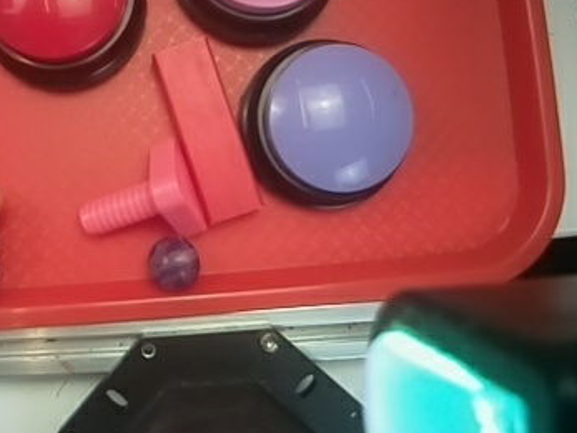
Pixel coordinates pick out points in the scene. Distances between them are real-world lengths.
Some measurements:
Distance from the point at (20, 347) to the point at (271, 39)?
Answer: 20.2 cm
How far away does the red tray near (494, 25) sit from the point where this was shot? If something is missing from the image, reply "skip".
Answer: 32.1 cm
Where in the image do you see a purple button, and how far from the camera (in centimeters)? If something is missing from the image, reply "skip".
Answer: (336, 120), 26.3 cm
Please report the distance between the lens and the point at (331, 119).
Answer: 26.3 cm
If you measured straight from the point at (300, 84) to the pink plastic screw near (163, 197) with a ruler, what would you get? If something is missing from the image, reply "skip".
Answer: 8.3 cm
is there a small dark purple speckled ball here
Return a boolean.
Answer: true
